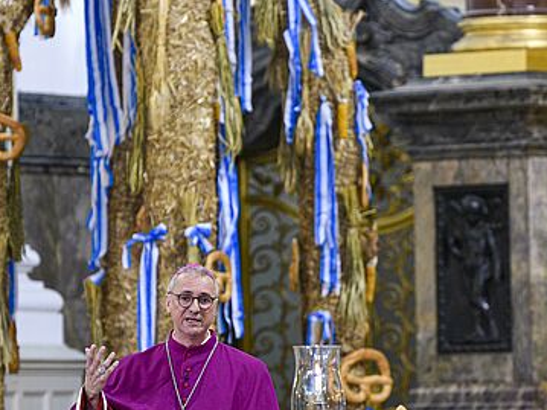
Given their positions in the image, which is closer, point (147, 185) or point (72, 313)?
point (147, 185)

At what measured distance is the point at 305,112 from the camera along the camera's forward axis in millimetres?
18562

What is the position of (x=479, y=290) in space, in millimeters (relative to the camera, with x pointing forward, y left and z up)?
(22785, -1168, -485)

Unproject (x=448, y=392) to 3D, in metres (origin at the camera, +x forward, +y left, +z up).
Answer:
(22.81, -1.00, -1.07)

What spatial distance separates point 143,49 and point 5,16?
670 mm

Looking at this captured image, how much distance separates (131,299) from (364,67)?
7250 millimetres

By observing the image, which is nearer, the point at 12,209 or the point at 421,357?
the point at 12,209

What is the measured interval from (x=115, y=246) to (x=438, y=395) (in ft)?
15.3

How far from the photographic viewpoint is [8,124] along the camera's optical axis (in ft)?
58.8

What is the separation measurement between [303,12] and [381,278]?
7.59 m

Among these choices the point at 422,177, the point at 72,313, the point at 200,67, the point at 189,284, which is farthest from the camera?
the point at 72,313

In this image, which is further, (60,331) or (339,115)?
(60,331)

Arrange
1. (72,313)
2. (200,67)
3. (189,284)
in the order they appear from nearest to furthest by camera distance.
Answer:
1. (189,284)
2. (200,67)
3. (72,313)

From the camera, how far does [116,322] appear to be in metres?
18.1

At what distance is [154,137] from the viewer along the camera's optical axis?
1773cm

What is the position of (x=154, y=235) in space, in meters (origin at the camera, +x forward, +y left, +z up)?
(17.65, 0.52, -0.13)

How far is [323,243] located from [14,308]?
146 cm

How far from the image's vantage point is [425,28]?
24.9m

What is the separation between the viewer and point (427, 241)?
22964mm

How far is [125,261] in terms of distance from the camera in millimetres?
17966

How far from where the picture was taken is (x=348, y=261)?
1893 cm

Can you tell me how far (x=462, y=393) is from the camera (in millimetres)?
22754

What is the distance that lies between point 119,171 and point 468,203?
4.43 m
